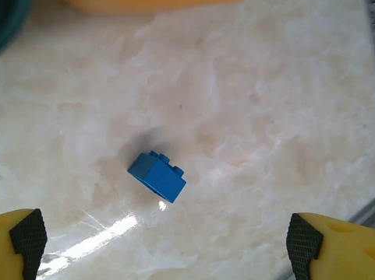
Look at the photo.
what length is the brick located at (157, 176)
1.6 inches
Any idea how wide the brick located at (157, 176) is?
1.0 inches
